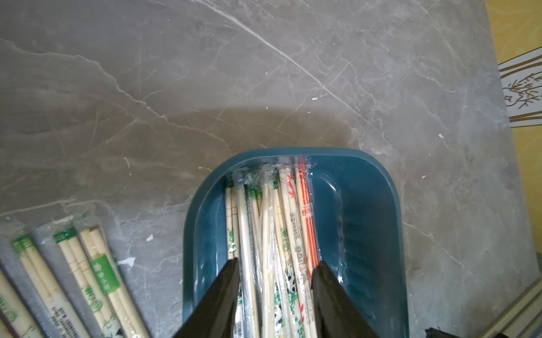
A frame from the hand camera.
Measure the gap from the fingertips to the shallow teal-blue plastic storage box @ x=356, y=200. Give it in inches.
4.9 inches
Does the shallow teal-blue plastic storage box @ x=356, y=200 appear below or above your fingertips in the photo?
above
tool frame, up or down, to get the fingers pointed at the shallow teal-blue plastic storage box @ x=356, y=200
down
